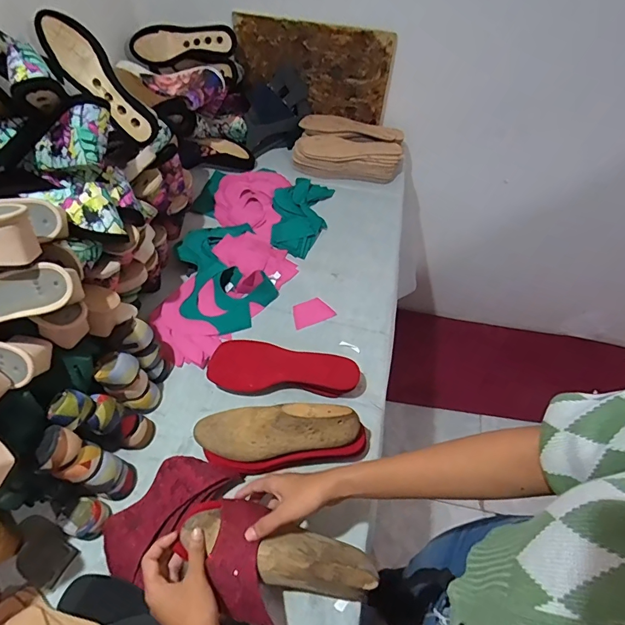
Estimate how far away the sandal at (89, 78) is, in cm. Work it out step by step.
Edges: (42, 9), (148, 145)
Actual size ≈ 28.6 cm
Size in the image = √((148 − 42)² + (145 − 9)²) = 172 px
Focal length ≈ 420 px
Distance from the camera = focal length × actual size / size in the image = 420 × 28.6 / 172 = 69.8 cm
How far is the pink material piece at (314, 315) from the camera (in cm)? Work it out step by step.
Edges: (294, 325), (334, 311)
Actual size ≈ 8.2 cm
Size in the image = √((334 − 294)² + (325 − 311)²) = 42 px
Distance from the camera = focal length × actual size / size in the image = 420 × 8.2 / 42 = 82.0 cm
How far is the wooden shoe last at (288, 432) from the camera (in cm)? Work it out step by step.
Edges: (194, 438), (361, 426)
Actual size ≈ 23.9 cm
Size in the image = √((361 − 194)² + (438 − 426)²) = 167 px
Distance from the camera = focal length × actual size / size in the image = 420 × 23.9 / 167 = 60.1 cm
